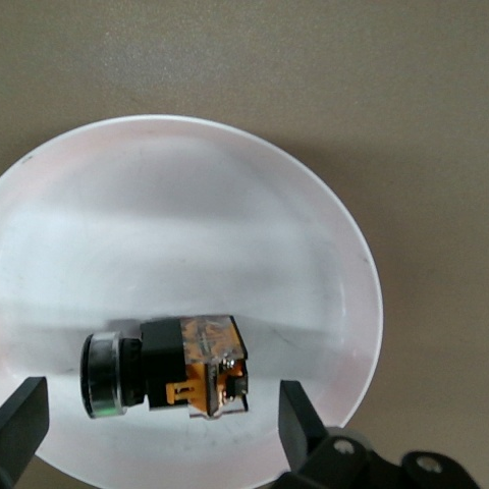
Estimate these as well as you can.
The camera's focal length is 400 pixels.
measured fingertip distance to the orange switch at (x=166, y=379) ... 0.5 inches
